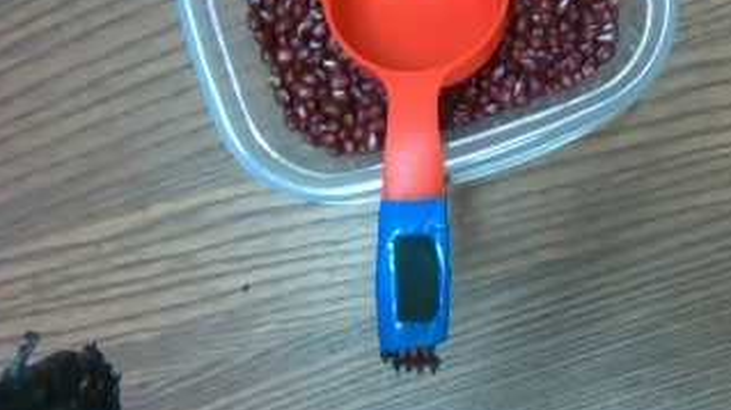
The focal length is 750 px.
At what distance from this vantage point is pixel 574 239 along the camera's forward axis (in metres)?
0.310

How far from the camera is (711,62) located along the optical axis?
0.290 meters

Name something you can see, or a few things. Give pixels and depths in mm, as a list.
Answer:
- scoop (415, 1): 268 mm

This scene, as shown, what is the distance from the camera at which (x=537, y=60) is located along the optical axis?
27.6 cm

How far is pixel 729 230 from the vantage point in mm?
298

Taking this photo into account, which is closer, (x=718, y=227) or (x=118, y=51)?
(x=718, y=227)

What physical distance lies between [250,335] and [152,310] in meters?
0.045

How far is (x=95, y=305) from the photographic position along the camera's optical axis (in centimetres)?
35.4

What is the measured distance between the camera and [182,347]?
0.349 meters

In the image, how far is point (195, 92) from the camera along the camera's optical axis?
0.333 m

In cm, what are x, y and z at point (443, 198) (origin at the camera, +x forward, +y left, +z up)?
(23.4, -2.5, 0.2)

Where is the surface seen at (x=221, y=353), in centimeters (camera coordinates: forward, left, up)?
(34.6, 6.0, -6.3)

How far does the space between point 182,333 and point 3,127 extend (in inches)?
4.71

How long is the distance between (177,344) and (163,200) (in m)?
0.063

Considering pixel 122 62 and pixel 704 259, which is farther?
pixel 122 62

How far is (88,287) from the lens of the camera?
1.159 ft

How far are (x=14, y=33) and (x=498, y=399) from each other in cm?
26.4
